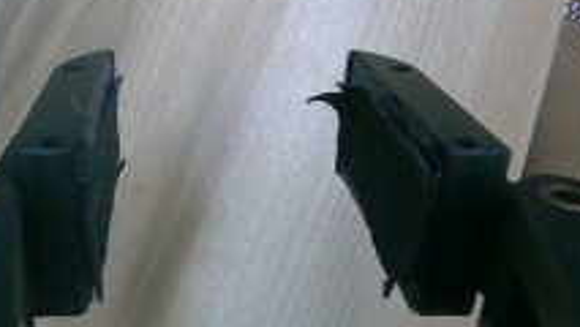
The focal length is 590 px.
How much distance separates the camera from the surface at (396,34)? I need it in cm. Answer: 17.4 centimetres
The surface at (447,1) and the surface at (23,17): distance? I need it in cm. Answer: 12.1 centimetres
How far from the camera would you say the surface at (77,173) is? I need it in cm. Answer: 7.5 centimetres
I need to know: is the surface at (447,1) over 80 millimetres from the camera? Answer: yes
